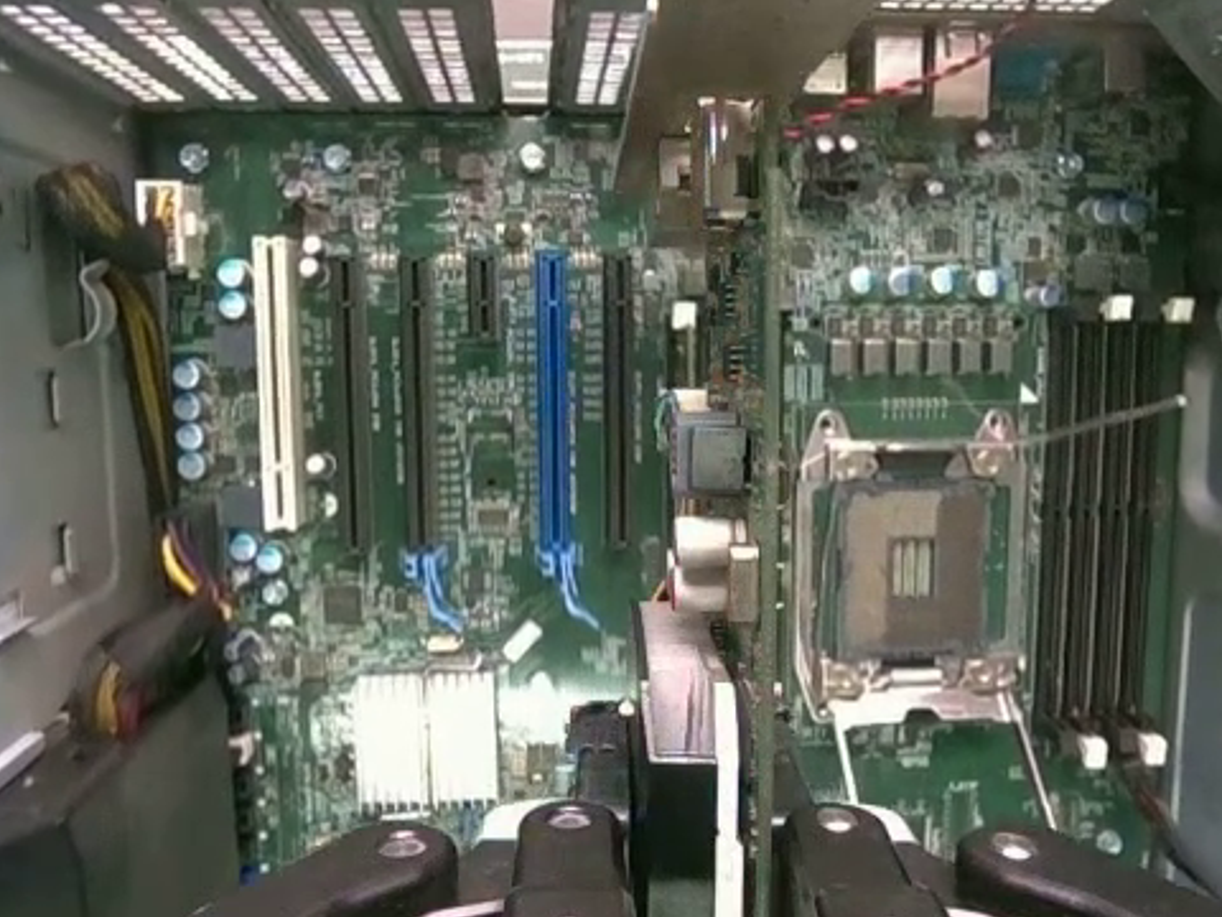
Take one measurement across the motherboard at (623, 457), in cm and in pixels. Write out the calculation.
Actual size ≈ 31.6 cm
Edges: (180, 462), (1173, 451)
Apparent size = √((1173 − 180)² + (462 − 451)²) = 993 px
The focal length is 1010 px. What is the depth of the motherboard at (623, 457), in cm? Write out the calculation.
Distance from the camera = focal length × actual size / apparent size = 1010 × 31.6 / 993 = 32.1 cm
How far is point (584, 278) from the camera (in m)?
0.31
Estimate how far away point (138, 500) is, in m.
0.29
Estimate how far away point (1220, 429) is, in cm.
31.7
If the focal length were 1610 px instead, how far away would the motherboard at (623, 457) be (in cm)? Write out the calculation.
Distance from the camera = focal length × actual size / apparent size = 1610 × 31.6 / 993 = 51.2 cm
